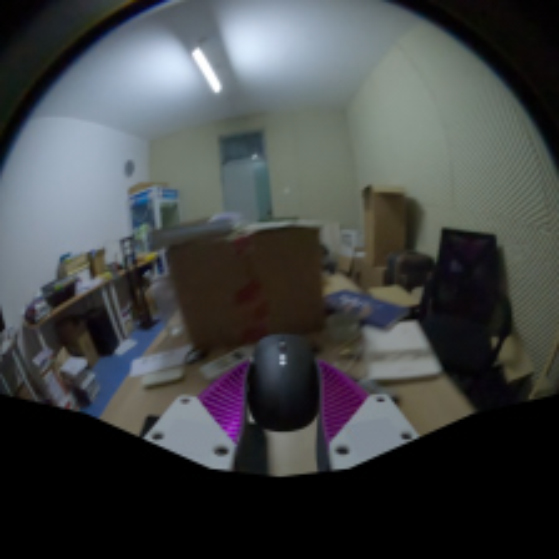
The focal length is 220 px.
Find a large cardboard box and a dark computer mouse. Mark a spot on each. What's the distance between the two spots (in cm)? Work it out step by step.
Large cardboard box: pixel (233, 290), depth ≈ 55.1 cm
Dark computer mouse: pixel (283, 390), depth ≈ 12.2 cm
Gap across the image ≈ 12.7 cm
Depth gap = 55.1 - 12.2 = 42.9 cm
Straight-line distance = √(gap across the image² + depth gap²) = √(12.7² + 42.9²) = 44.7 cm
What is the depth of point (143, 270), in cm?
267.1
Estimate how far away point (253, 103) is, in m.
2.73
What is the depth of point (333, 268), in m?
1.20
